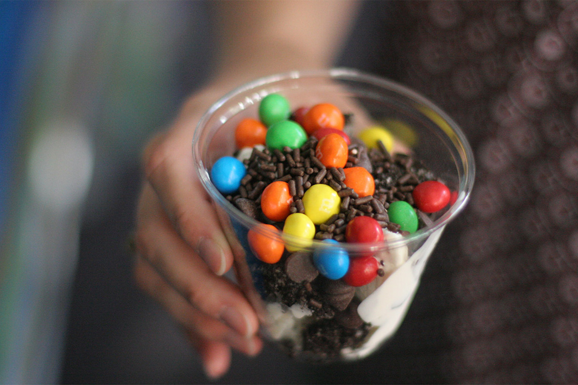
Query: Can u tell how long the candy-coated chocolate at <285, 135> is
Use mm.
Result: 15 mm.
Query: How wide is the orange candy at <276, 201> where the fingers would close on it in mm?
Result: 13 mm.
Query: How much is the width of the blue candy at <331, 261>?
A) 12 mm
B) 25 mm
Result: A
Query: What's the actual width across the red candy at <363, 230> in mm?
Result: 11 mm.
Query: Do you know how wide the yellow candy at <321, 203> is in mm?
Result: 13 mm.
